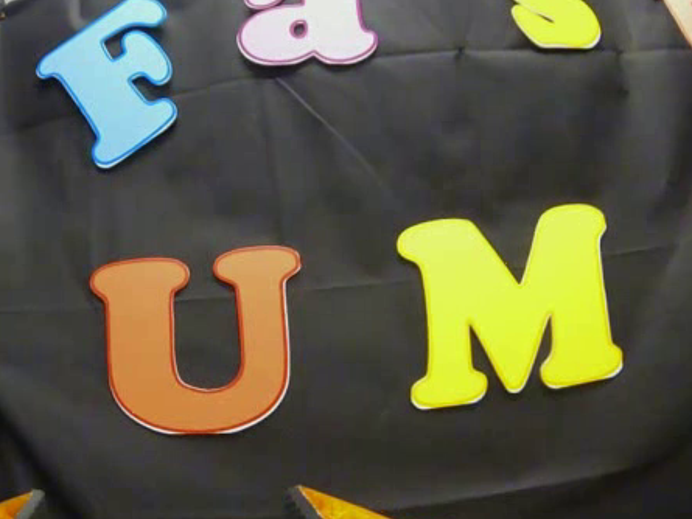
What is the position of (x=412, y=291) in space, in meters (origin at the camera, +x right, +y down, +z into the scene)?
(0.100, 0.051, 0.726)

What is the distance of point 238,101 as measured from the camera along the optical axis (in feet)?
2.454

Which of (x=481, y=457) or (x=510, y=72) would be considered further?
(x=510, y=72)

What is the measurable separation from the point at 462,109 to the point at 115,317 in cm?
65.5

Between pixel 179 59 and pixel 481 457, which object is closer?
pixel 481 457

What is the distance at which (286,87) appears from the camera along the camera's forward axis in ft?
2.472

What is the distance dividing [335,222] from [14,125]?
60.5 centimetres

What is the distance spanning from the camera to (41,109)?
0.725 metres

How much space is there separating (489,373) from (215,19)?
0.792 m

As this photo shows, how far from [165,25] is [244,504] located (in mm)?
913

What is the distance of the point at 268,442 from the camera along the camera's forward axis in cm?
65.9

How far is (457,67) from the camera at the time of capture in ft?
2.470

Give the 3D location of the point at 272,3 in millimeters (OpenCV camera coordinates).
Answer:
(-89, -508, 761)

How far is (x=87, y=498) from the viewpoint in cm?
59.6

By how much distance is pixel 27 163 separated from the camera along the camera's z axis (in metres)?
0.708

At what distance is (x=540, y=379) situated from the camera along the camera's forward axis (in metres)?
0.701

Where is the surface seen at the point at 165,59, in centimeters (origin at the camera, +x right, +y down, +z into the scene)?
(-28.2, -39.6, 74.8)

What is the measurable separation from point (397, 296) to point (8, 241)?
0.625 m

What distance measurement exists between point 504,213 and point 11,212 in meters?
0.795

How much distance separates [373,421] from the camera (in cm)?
68.1
